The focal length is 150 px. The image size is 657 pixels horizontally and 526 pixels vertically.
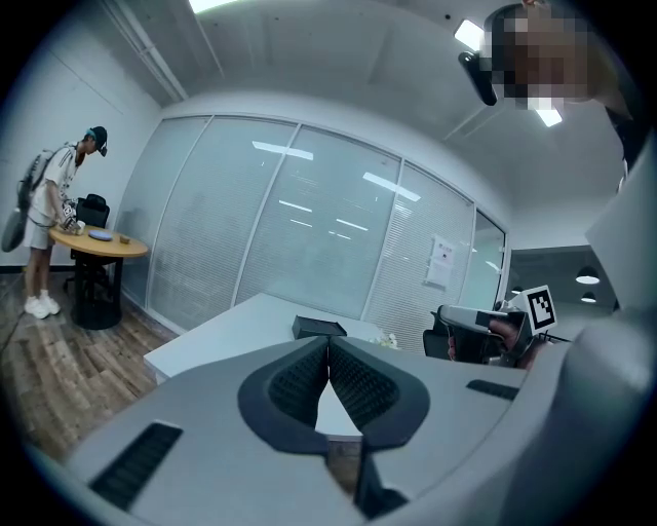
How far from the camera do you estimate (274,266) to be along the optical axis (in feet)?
4.23

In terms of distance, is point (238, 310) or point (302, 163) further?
point (302, 163)

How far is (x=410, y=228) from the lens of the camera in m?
1.41

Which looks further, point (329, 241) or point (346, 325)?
point (329, 241)

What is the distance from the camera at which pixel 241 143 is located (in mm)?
1276

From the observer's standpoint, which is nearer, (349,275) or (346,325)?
(346,325)

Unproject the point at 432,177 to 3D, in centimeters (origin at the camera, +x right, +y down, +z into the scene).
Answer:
(119.4, -96.2, 144.5)

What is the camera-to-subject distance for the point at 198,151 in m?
1.23

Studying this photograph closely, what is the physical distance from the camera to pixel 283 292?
4.239 feet

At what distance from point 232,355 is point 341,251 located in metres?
1.09

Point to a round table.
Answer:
(97, 242)

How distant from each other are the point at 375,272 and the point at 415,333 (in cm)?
79.7

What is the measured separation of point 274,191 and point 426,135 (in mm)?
2022

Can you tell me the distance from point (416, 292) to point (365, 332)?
71.4cm

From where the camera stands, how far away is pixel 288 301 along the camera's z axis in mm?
1269

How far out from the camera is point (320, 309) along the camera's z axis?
4.316 feet

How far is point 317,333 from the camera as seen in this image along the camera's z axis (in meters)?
0.69

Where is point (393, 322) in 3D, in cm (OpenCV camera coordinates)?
(63.5, 58.4, 137.6)
